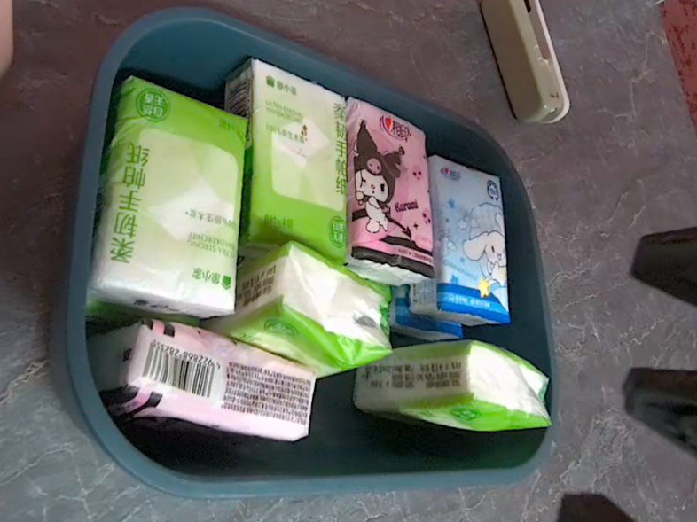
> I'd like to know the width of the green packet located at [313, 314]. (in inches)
1.4 in.
